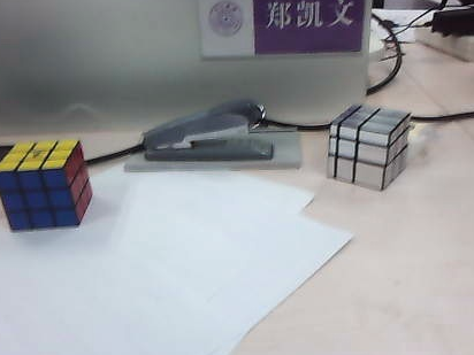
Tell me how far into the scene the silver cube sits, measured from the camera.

Roughly 46.4 centimeters from the viewpoint.

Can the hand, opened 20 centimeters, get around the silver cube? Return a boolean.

true

